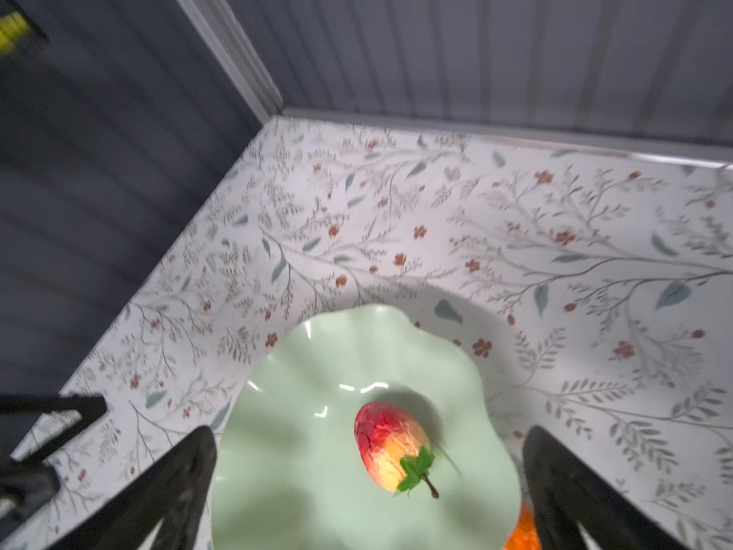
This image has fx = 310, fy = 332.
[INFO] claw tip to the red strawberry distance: 15.0 centimeters
